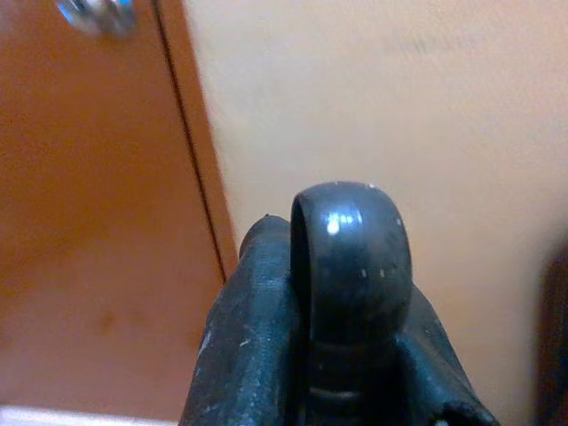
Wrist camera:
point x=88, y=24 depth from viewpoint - 40.7 centimeters.
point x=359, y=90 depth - 38.8 centimeters.
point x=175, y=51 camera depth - 40.8 centimeters.
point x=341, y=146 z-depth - 42.6 centimeters.
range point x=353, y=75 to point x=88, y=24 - 30.4 centimeters.
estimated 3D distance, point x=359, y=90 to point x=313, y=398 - 37.2 centimeters.
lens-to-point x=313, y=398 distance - 6.1 centimeters.
